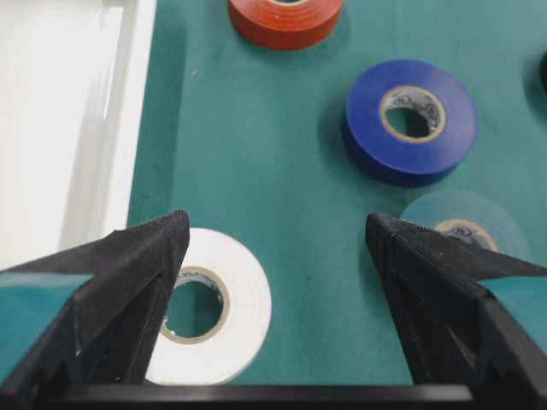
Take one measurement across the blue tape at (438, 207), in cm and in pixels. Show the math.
Actual span ≈ 5.7 cm
Edge pixels: (418, 199), (524, 235)
Span in pixels = sqrt((524 - 418)^2 + (235 - 199)^2) = 112 px
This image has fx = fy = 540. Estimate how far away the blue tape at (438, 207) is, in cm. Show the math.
Distance = focal length * actual span / span in pixels = 540 * 5.7 / 112 = 27.5 cm
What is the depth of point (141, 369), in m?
0.130
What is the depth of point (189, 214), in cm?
29.0
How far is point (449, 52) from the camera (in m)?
0.343
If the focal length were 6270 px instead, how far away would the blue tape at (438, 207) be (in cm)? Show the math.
Distance = focal length * actual span / span in pixels = 6270 * 5.7 / 112 = 319.1 cm
